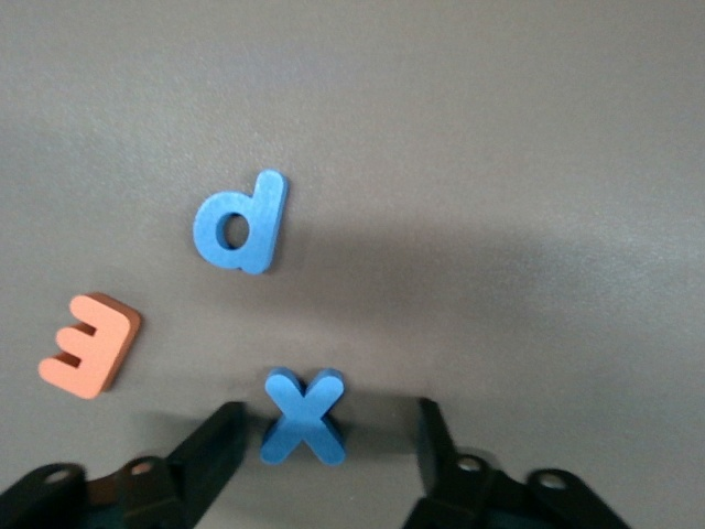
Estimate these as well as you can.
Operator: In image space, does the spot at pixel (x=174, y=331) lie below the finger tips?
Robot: No.
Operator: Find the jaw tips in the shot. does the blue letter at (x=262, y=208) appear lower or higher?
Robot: Higher.
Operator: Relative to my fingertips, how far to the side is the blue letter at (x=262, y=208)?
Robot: 1.9 centimeters to the left.
